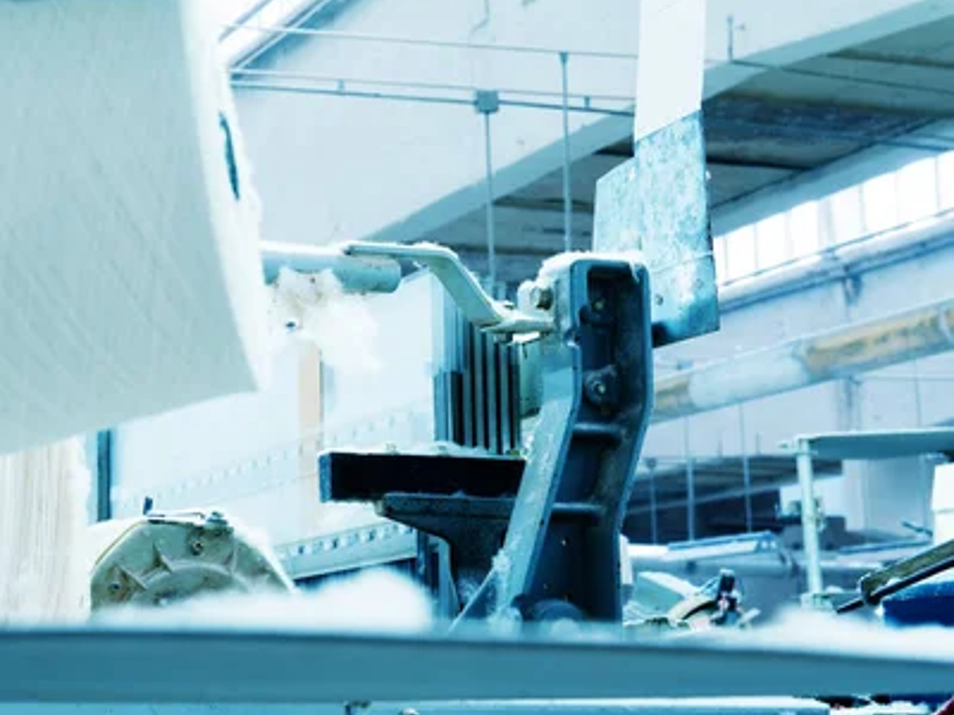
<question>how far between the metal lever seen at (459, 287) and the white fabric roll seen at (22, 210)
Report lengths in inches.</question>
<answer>30.7 inches</answer>
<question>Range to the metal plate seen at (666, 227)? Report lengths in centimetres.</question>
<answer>177.9 centimetres</answer>
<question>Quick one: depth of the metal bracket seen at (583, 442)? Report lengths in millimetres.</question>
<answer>1737 millimetres</answer>
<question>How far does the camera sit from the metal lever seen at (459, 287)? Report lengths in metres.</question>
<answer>1.716 metres</answer>
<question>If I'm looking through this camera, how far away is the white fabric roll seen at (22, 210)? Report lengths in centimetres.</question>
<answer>96.7 centimetres</answer>
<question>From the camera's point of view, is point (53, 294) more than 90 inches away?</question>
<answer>no</answer>
